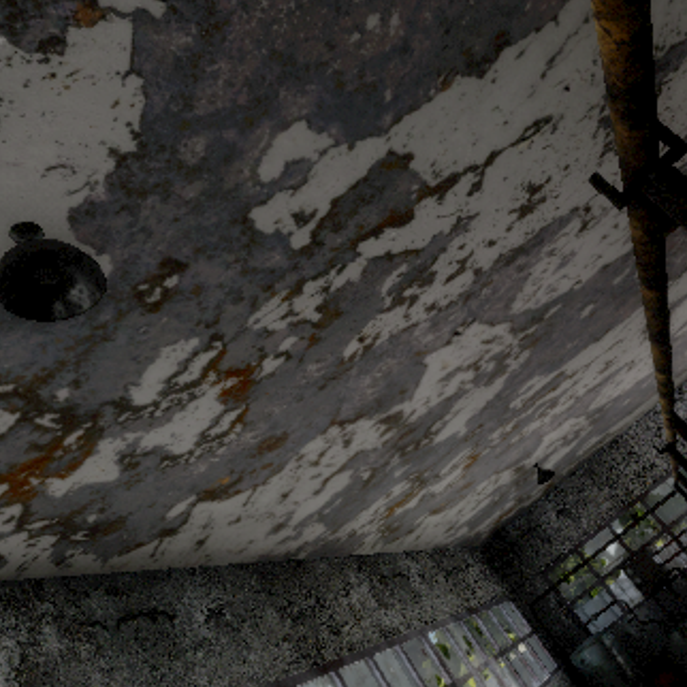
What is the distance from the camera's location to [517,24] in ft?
16.4

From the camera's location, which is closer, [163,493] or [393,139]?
[393,139]

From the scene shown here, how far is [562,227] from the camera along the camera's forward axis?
26.0 ft

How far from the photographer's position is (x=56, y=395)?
536 cm

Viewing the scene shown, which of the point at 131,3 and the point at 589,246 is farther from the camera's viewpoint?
the point at 589,246

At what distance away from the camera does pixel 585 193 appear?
299 inches

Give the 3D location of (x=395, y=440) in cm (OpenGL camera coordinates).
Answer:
(82, -147, -1023)

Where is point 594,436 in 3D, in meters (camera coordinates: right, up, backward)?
(7.28, -2.69, -19.14)

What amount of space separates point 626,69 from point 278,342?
5006 millimetres

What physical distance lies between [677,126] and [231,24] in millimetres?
5897

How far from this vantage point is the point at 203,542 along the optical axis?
9096 mm

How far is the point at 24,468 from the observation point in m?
5.83

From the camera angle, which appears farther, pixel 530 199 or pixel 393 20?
pixel 530 199

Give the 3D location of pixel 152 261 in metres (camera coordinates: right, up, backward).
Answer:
(-1.30, 0.56, -4.85)

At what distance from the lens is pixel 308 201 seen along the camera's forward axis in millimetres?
5238

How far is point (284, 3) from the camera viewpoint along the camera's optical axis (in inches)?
154

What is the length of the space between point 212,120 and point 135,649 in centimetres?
600

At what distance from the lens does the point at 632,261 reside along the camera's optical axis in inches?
398

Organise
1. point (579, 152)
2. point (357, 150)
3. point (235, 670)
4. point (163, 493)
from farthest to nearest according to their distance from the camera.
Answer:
point (235, 670) → point (163, 493) → point (579, 152) → point (357, 150)

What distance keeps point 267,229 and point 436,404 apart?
548cm

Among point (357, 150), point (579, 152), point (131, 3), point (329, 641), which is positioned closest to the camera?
point (131, 3)

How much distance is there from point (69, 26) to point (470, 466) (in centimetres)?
1186

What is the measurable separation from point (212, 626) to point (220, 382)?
4.14 metres
